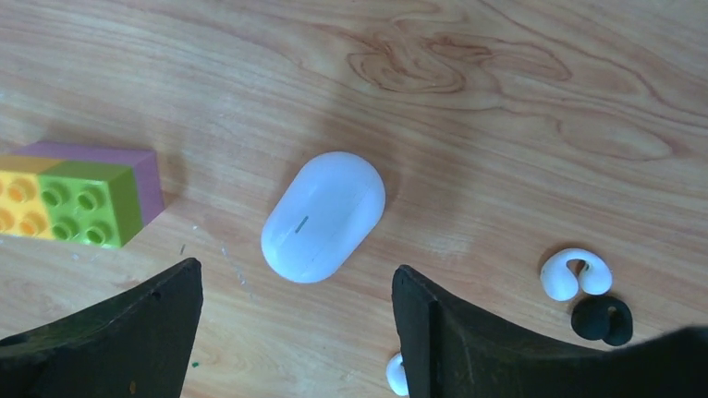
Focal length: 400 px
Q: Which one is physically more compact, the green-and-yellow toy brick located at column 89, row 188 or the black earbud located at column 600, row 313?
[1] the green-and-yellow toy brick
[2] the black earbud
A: 2
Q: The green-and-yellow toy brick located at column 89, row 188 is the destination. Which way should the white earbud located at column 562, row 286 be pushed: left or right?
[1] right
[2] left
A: 2
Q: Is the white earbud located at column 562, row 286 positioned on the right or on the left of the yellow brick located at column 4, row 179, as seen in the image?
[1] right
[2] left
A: 1
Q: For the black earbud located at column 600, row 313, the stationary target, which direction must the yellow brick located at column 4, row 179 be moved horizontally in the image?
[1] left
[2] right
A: 2
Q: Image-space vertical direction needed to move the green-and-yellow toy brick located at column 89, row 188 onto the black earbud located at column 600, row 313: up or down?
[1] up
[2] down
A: 2
